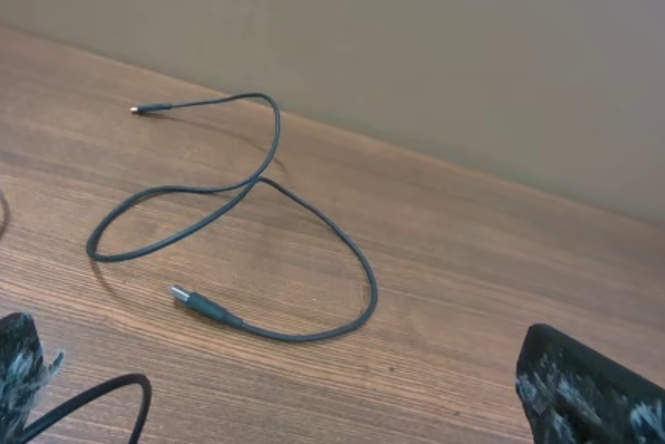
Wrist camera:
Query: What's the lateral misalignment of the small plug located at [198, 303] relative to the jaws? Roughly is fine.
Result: I'd say 2 inches left.
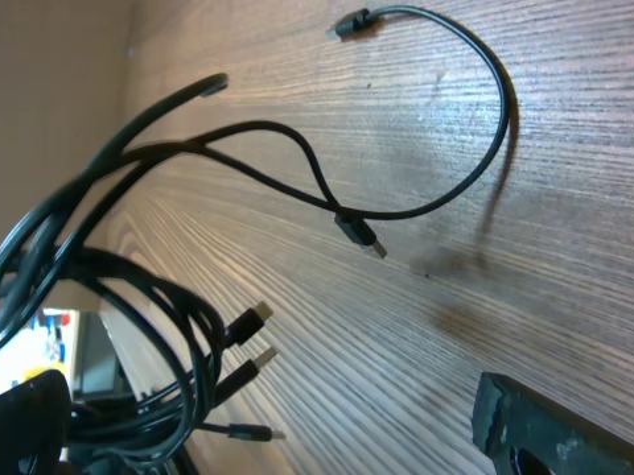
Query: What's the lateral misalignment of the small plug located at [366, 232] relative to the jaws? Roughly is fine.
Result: I'd say 2 inches right.
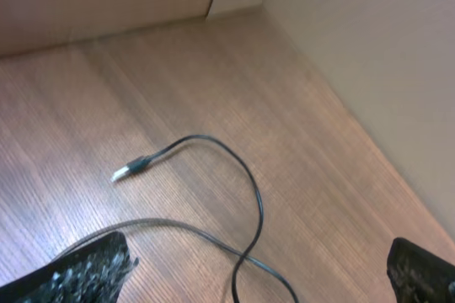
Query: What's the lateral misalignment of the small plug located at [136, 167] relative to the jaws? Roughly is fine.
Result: I'd say 5 inches left.
